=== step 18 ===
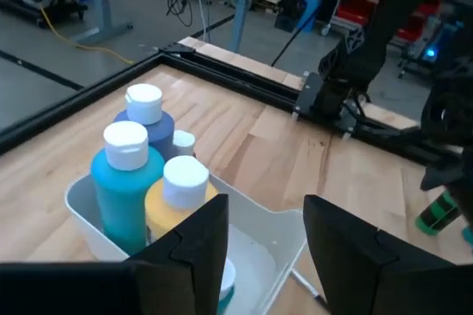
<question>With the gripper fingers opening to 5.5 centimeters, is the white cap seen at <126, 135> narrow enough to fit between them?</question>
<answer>yep</answer>
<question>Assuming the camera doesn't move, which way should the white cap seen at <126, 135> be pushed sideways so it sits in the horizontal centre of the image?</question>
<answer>right</answer>
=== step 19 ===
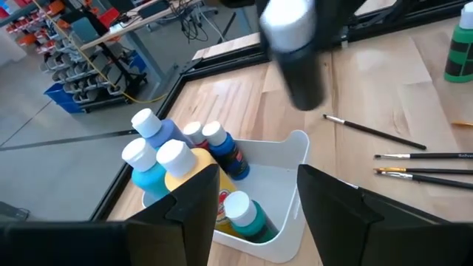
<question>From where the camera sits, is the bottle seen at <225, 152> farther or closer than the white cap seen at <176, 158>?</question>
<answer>farther</answer>
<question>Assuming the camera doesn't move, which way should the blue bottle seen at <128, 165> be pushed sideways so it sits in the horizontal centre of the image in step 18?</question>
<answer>right</answer>
